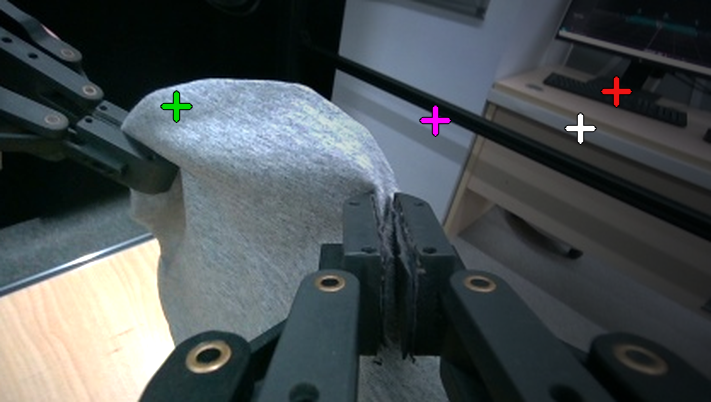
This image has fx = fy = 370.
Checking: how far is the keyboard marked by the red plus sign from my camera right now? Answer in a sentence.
Measured from the camera, the keyboard marked by the red plus sign is 1.30 m away.
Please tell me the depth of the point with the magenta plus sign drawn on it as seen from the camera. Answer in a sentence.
From the lens, the point with the magenta plus sign drawn on it is about 1.41 m away.
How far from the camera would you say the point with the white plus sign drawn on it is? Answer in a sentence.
The camera depth at the point with the white plus sign drawn on it is 1.08 m.
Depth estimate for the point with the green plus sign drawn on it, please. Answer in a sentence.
The camera is separated from the point with the green plus sign drawn on it by 0.13 m.
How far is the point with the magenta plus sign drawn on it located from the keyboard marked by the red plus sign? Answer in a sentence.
The Euclidean distance from the point with the magenta plus sign drawn on it to the keyboard marked by the red plus sign measures 0.63 m.
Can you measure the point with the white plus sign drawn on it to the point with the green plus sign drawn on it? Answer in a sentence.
A straight line from the point with the white plus sign drawn on it to the point with the green plus sign drawn on it would be 1.20 m long.
